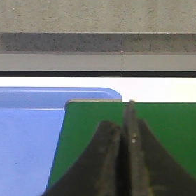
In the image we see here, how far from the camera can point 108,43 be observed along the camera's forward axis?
1.978 feet

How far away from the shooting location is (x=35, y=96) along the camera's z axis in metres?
0.563

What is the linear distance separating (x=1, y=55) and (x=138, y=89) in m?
0.253

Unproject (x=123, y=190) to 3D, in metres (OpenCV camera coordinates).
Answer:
(0.008, 0.028, 0.110)

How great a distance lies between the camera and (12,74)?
0.655m

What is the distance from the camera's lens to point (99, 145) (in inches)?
3.70

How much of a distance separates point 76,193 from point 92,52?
1.818 ft

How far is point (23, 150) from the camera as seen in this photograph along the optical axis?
1.636 feet

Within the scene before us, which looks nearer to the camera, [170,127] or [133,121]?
[133,121]

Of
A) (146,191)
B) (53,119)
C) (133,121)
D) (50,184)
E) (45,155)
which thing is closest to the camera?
(146,191)

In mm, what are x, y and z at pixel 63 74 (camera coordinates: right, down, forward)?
(-65, -44, 651)

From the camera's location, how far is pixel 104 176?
0.078 m

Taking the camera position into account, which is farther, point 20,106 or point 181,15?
point 181,15

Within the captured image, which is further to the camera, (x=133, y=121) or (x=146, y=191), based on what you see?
(x=133, y=121)

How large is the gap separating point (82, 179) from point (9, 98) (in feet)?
1.665

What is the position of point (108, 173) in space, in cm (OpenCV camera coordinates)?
(0.2, 1.7, 7.9)

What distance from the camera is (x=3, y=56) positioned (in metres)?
0.630

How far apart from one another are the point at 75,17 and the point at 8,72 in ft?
0.527

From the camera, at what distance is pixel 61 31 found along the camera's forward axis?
0.595 meters

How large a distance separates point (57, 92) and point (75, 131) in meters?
0.144

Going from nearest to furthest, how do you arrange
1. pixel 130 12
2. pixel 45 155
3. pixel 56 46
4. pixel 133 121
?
pixel 133 121
pixel 45 155
pixel 56 46
pixel 130 12

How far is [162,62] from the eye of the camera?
623 mm

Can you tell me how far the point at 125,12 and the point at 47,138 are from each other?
0.292m
